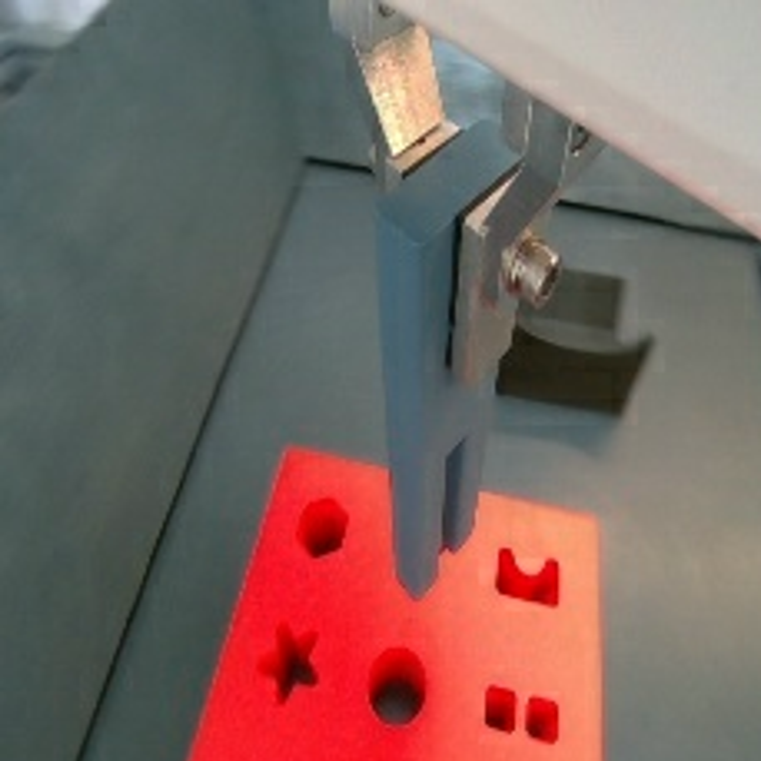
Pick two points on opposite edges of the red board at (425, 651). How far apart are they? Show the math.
Actual size ≈ 23.3 cm
Opposite edges: (224, 651), (599, 651)
Size in the image = 599 - 224 = 375 px
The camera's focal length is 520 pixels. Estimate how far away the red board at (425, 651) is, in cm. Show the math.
Depth = focal length · actual size / size in the image = 520 · 23.3 / 375 = 32.3 cm
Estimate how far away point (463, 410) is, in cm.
16.7
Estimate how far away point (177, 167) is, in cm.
46.1
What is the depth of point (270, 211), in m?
0.57
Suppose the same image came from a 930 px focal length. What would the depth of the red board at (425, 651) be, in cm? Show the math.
Depth = focal length · actual size / size in the image = 930 · 23.3 / 375 = 57.8 cm
